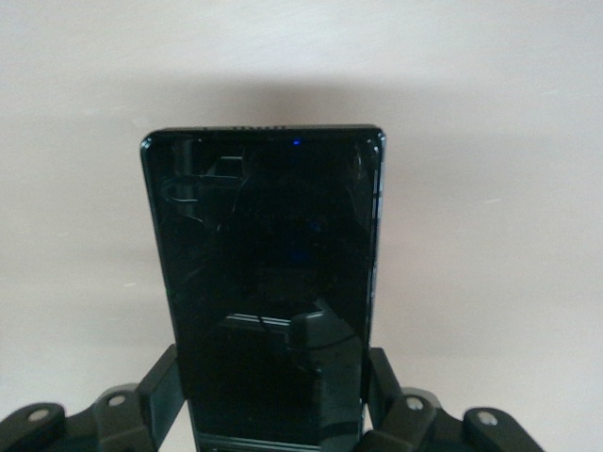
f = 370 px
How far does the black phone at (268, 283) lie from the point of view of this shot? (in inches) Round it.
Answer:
Along the camera's viewing axis, the black phone at (268, 283) is 5 inches out.
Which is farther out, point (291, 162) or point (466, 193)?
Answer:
Looking at point (291, 162) and point (466, 193), the one further back is point (466, 193).
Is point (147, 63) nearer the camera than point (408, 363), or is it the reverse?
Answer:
Of point (147, 63) and point (408, 363), nearest the camera position is point (147, 63).
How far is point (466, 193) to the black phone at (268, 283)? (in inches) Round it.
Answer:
In the real scene, point (466, 193) and the black phone at (268, 283) are separated by 6 inches, point to point.
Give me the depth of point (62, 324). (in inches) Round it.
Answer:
The distance between the lens and point (62, 324) is 10 inches.
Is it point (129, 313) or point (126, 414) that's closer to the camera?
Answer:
Of point (129, 313) and point (126, 414), the one in front from the camera's view is point (126, 414).
